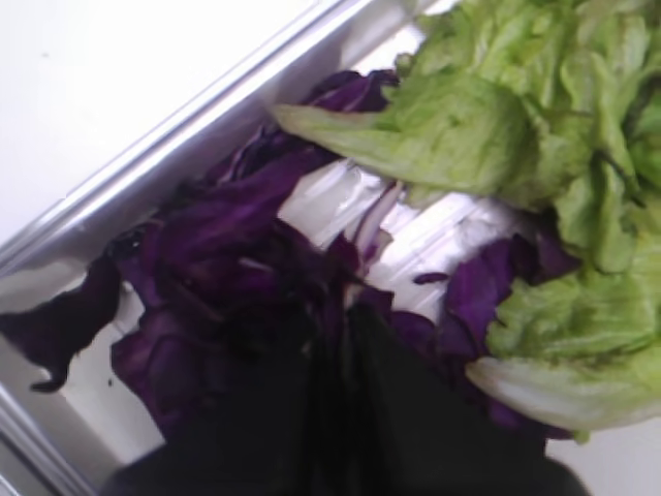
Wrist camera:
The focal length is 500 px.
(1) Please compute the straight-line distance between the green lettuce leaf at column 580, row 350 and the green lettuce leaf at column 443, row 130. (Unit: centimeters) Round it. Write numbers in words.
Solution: seven centimetres
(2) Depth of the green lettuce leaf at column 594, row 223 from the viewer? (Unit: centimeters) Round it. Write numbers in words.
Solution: twelve centimetres
